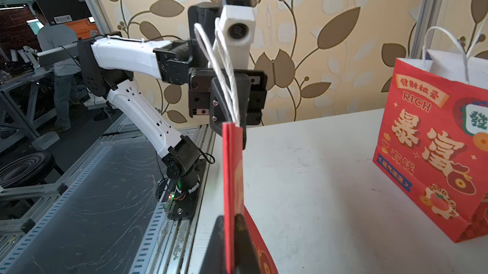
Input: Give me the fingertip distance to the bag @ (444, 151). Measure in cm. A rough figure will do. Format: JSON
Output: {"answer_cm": 45}
